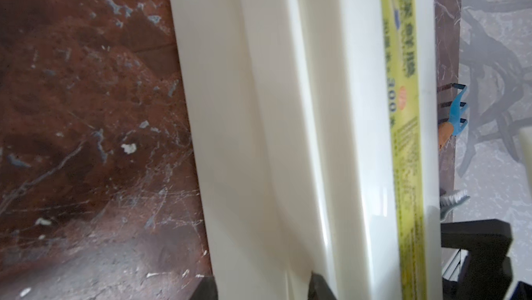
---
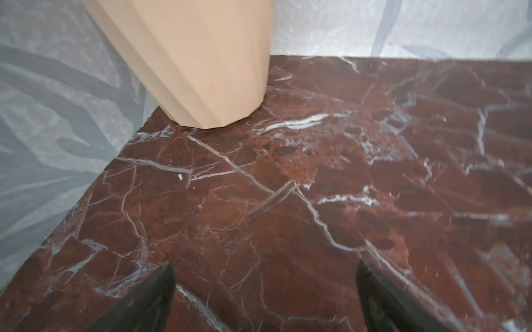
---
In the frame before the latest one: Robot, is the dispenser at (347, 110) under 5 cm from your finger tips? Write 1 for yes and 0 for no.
0

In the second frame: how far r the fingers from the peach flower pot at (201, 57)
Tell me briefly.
Roughly 17.0 cm.

